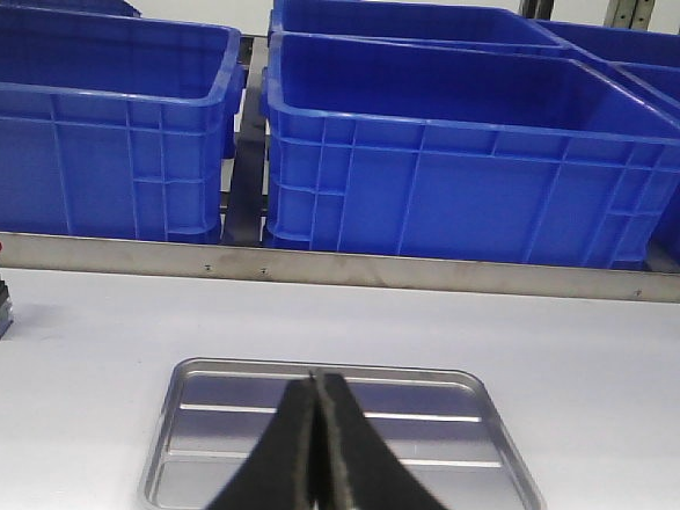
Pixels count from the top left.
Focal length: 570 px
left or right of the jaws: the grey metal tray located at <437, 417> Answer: Should be right.
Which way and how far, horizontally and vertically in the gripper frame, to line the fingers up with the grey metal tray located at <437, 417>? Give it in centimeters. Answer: It's 9.0 cm to the right and 17.8 cm down in the gripper's frame.
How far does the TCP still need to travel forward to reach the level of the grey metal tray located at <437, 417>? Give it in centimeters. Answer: Roughly 25.2 cm.
